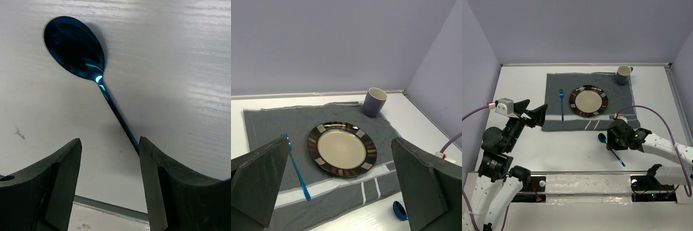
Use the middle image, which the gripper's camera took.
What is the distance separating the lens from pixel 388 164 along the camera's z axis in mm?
599

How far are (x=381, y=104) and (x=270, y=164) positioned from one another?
65.7cm

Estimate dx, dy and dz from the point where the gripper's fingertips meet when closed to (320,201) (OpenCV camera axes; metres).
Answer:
(-0.059, 0.190, 0.304)

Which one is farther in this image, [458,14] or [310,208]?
[458,14]

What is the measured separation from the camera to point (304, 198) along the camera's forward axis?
448 mm

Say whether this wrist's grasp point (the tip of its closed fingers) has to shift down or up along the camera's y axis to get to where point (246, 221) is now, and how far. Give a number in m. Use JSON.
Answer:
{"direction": "down", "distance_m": 0.032}

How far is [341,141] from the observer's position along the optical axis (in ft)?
2.03

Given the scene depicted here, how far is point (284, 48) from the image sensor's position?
25.05 inches

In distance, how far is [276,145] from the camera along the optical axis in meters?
0.13

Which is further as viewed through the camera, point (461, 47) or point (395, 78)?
point (395, 78)

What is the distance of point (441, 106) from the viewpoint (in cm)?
90.8

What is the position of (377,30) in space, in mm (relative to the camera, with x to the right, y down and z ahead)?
(122, -334, 741)

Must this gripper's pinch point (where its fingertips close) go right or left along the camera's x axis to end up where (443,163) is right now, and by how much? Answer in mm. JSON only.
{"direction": "right", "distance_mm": 52}

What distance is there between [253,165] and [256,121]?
0.55 m

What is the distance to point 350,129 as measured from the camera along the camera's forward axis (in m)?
0.66

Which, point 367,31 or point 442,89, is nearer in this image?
point 367,31

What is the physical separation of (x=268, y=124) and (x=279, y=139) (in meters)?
0.50

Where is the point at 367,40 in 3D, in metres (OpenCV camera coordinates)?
(0.084, -0.299, 0.754)

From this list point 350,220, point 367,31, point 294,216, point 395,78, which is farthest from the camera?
point 395,78

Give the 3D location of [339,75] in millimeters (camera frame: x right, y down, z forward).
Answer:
(-30, -171, 816)

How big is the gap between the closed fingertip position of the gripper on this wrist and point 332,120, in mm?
540

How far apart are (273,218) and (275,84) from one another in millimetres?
478

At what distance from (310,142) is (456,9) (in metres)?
0.83

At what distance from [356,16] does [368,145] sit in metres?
0.45

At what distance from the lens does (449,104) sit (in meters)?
0.87

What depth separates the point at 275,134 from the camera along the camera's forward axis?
0.57 meters

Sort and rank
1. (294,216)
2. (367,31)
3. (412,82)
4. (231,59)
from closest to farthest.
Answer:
(294,216), (231,59), (367,31), (412,82)
